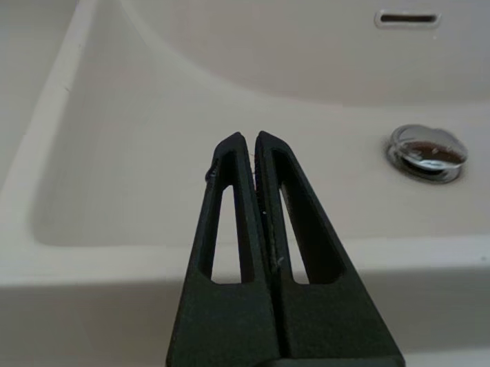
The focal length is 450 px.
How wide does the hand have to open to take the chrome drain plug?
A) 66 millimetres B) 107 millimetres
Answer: A)
